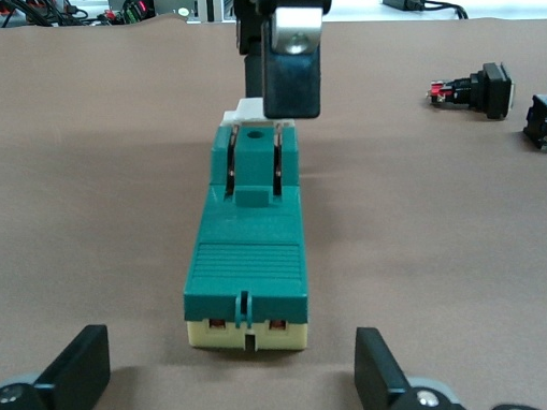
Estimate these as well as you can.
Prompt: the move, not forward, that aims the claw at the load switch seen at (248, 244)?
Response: 0.007 m to the right, then 0.043 m up

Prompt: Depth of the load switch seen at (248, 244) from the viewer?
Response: 0.163 m

